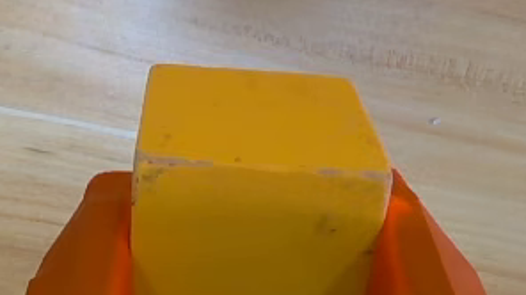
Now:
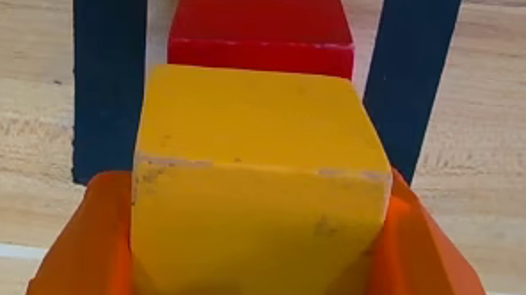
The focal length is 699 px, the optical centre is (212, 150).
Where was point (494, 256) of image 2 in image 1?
[8, 70]
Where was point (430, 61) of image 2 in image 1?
out of view
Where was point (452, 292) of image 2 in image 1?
on the gripper
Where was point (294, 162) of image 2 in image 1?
moved
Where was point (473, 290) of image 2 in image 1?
on the gripper
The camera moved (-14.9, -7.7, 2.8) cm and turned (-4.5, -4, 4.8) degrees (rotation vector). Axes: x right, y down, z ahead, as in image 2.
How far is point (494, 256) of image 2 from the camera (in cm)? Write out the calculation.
Match in image 1: (8, 70)
Lens distortion: small
With the camera's turn undone = (8, 70) rotated by (4.5, 4, -4.8) degrees = (50, 31)
Disparity in x = 50 − 494 = -444 px
Pixels from centre = 50 − 212 = -162 px
Depth = (focal length × move right − pixels from centre × move ahead) / disparity = (699 × (-14.9) − (-162) × 2.8) / (-444) = (-10415.1 − (-453.6)) / (-444) = -9961.5 / (-444) = 22.4 cm
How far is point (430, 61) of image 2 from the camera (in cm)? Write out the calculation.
Match in image 1: out of view, so can't triangulate
Depth by eye ≈ 19.0 cm
